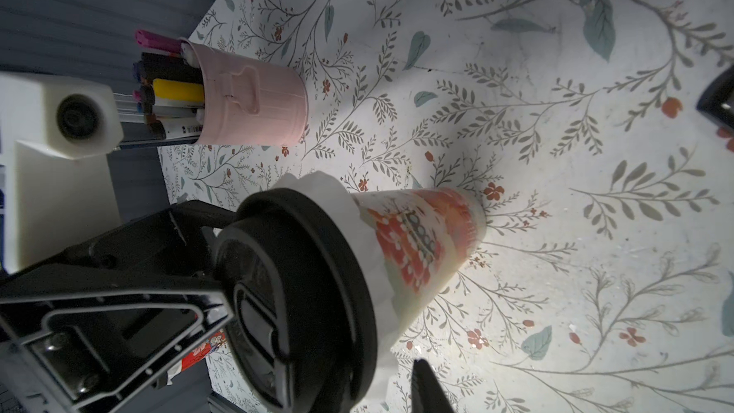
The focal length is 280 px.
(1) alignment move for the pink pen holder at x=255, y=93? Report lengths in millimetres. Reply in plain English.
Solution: Shift it 137 millimeters left and 66 millimeters up.
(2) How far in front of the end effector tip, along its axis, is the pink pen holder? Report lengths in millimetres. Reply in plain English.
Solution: Something like 247 millimeters.
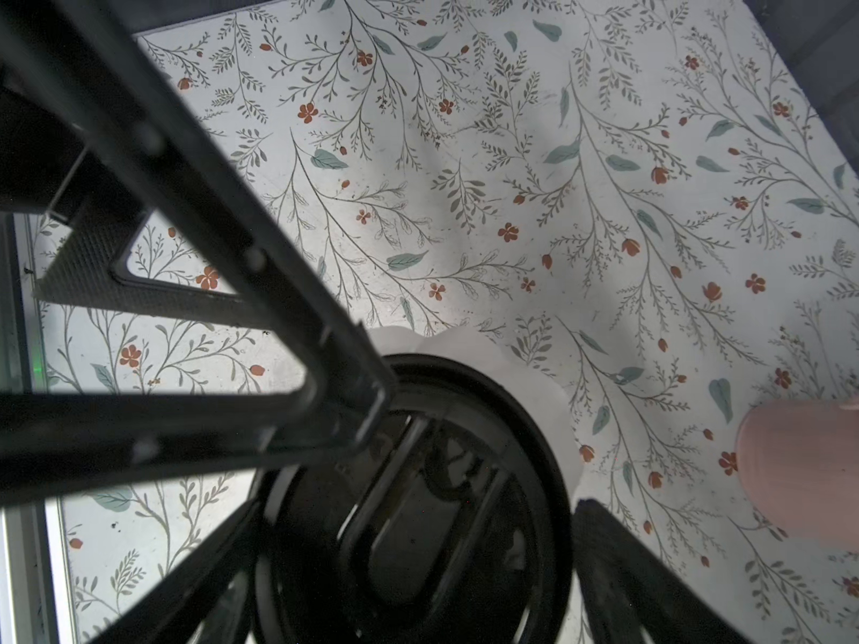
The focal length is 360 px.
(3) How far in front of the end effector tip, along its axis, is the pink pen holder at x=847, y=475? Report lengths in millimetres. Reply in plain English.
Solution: Something like 88 millimeters.
